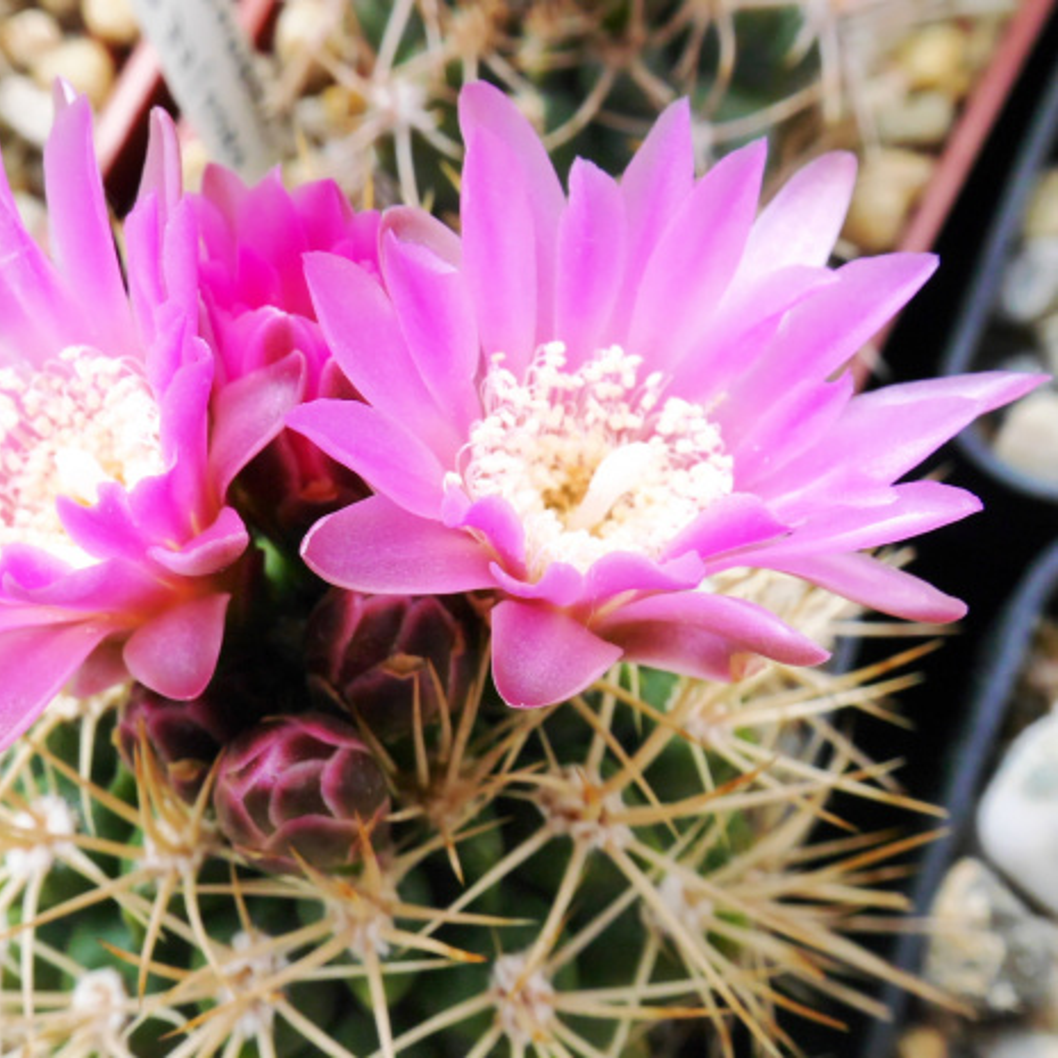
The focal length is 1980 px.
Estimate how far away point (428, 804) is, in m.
0.147
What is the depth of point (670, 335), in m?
0.139
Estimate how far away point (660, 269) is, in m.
0.136
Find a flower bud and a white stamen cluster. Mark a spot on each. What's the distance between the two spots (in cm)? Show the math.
Flower bud: at (301, 792), depth ≈ 13.3 cm
White stamen cluster: at (592, 458), depth ≈ 15.2 cm
Offset across the image ≈ 3.2 cm
Depth offset = 15.2 − 13.3 = 1.9 cm
Straight-line distance = √(offset across the image² + depth offset²) = √(3.2² + 1.9²) = 3.7 cm
